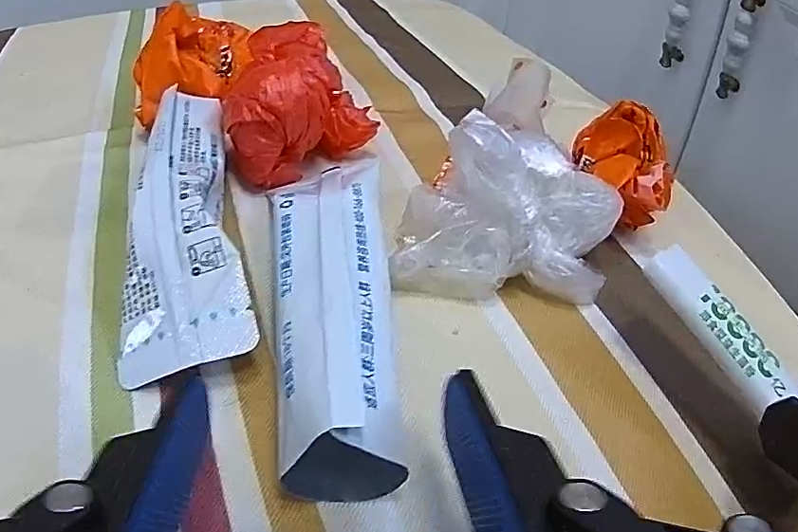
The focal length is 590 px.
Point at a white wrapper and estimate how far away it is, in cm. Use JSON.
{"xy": [334, 332], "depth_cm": 13.3}
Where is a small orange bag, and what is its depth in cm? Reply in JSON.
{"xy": [623, 148], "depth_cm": 20.3}
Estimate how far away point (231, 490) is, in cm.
13.1
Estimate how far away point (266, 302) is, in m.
0.179
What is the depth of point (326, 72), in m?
0.230
